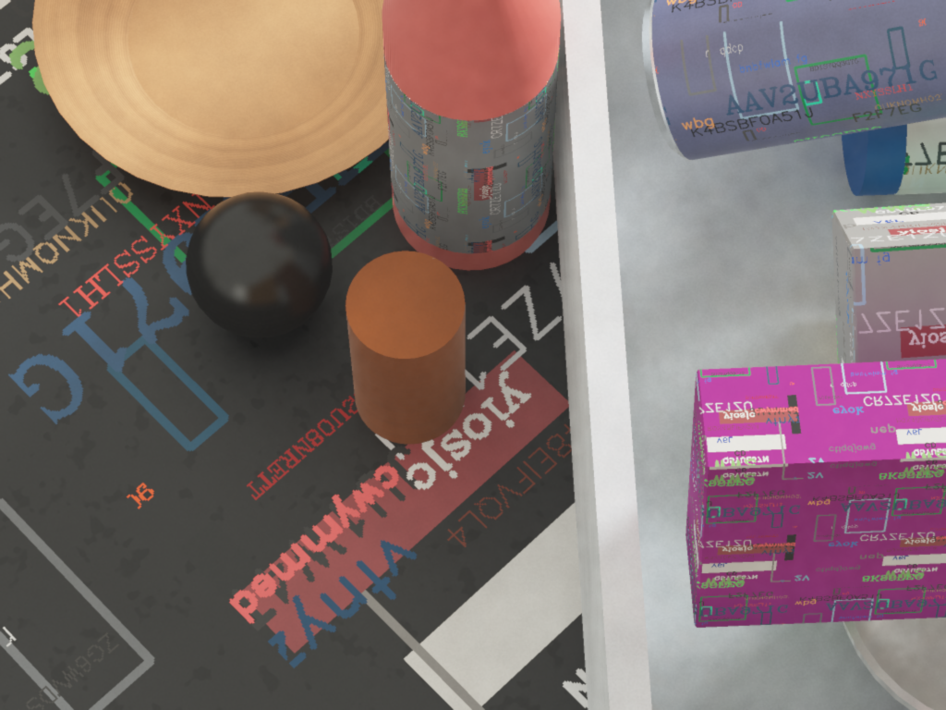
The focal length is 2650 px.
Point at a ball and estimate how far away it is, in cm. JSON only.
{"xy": [259, 264], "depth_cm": 100.1}
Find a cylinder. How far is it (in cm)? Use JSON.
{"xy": [407, 346], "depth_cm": 95.8}
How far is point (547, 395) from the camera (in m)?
1.038
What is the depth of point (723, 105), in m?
0.975
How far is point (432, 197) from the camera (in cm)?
101.1
